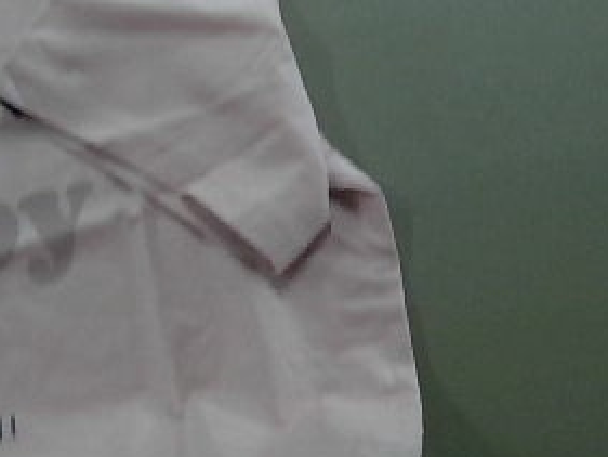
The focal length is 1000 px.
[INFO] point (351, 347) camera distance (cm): 43
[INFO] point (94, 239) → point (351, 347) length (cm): 13
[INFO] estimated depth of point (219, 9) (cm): 48
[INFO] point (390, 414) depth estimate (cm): 42
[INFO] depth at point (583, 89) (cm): 46
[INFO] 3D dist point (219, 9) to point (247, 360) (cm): 17
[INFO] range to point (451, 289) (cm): 45
